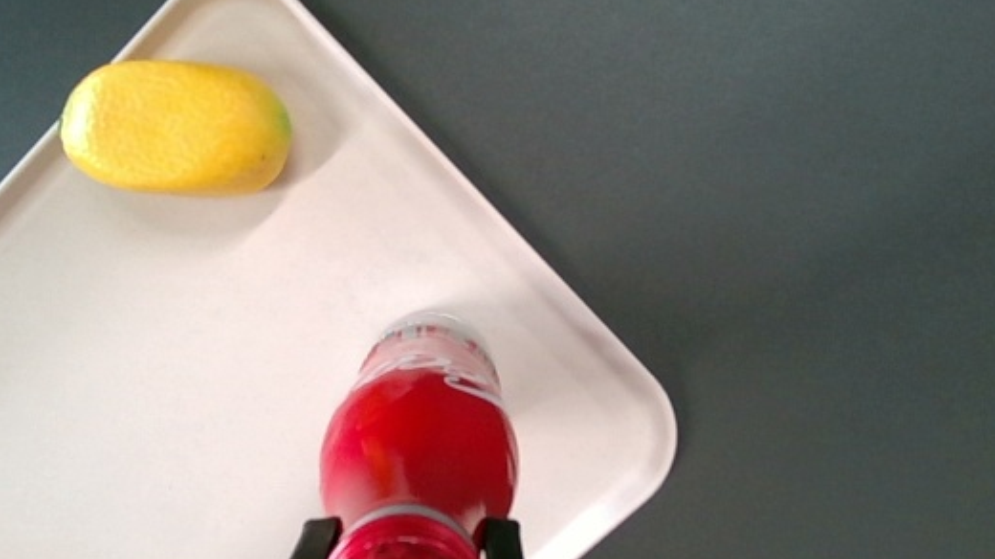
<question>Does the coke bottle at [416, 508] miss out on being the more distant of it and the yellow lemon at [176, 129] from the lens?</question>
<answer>yes</answer>
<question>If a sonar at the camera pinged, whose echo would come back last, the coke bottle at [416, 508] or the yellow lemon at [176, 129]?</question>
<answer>the yellow lemon</answer>
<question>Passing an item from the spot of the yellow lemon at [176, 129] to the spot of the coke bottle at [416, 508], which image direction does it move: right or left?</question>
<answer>right</answer>
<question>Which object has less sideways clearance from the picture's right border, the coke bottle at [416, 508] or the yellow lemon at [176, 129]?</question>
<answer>the coke bottle</answer>
